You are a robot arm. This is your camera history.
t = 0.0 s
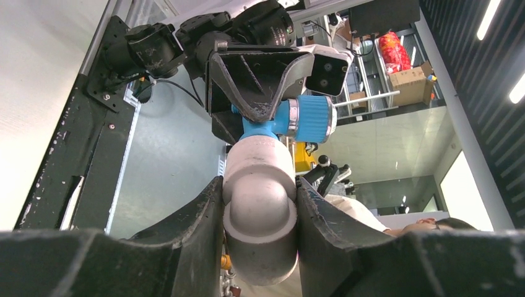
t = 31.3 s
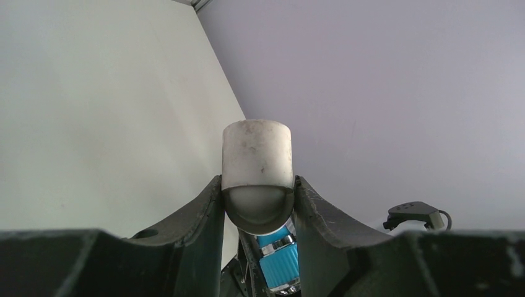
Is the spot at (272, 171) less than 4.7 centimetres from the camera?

No

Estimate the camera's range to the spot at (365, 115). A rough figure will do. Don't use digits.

Seventy-seven centimetres

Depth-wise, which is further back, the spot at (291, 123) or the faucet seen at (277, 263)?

The spot at (291, 123)

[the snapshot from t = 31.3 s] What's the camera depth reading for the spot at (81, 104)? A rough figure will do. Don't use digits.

Forty-six centimetres

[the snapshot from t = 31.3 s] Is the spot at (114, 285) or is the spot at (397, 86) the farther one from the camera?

The spot at (397, 86)

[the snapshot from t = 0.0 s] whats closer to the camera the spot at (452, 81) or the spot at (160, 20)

The spot at (160, 20)

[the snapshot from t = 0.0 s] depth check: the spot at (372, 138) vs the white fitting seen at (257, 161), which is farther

The spot at (372, 138)

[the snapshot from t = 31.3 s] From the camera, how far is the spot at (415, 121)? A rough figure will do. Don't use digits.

Seventy-two centimetres

